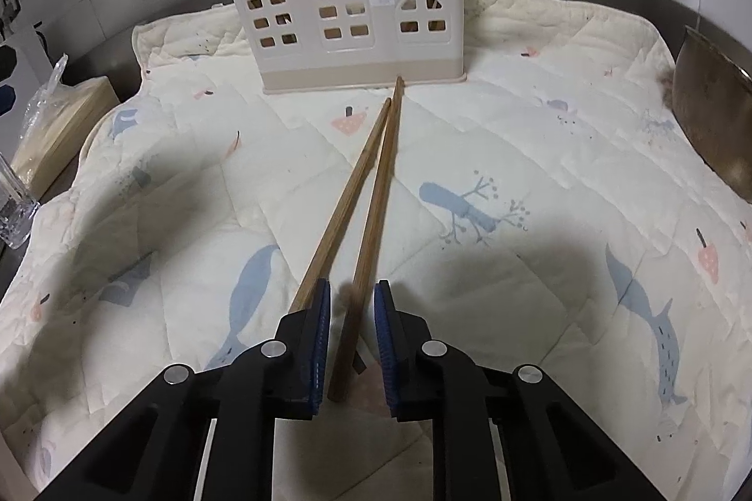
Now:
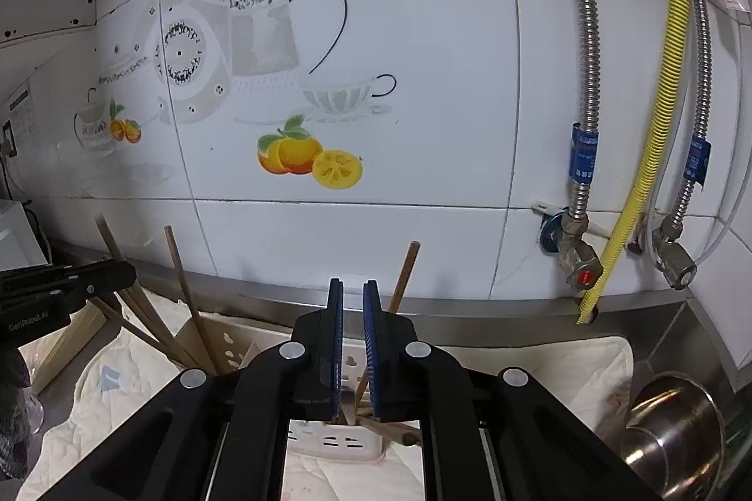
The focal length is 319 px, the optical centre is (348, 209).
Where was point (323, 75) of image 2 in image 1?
out of view
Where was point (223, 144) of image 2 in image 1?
out of view
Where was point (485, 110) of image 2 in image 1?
out of view
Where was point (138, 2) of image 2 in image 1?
out of view
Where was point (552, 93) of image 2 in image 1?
out of view
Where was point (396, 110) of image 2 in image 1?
out of view
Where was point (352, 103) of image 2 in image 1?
out of view
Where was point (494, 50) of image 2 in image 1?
out of view
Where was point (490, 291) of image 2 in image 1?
out of view
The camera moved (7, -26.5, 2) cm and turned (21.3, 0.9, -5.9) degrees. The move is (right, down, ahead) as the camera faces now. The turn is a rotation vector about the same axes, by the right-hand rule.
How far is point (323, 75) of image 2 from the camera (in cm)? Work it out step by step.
Same point in image 1: out of view, so can't triangulate
Depth ≈ 24.4 cm
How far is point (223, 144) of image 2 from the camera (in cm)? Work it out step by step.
Same point in image 1: out of view, so can't triangulate
Depth ≈ 29.5 cm
